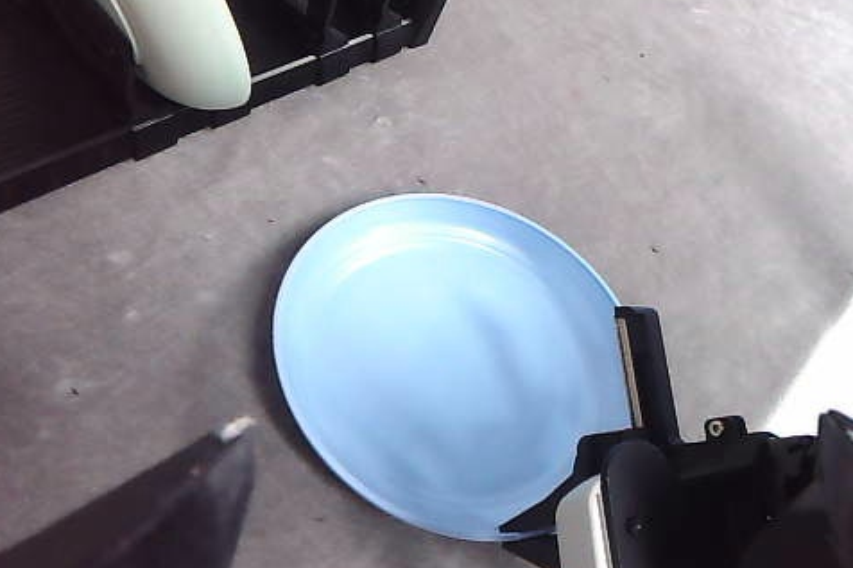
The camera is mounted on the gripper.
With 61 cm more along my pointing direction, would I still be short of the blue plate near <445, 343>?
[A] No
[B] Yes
A
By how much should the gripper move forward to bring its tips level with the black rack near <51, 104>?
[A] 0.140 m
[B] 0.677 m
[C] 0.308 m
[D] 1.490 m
C
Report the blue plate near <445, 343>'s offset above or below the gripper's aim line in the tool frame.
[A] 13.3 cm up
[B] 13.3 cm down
B
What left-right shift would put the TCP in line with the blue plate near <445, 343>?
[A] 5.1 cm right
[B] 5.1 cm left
B
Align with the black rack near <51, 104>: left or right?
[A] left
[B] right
A
